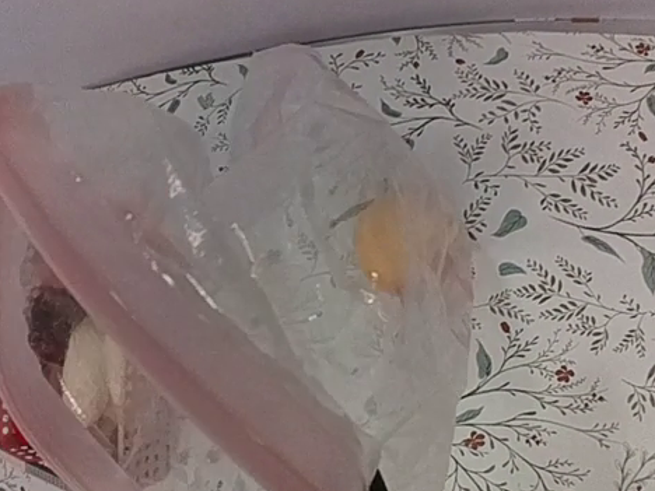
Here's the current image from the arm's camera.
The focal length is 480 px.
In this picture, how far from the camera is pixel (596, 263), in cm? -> 35.2cm or so.
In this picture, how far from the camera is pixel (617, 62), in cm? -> 37.7cm or so.
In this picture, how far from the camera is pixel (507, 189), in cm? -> 39.0cm or so.
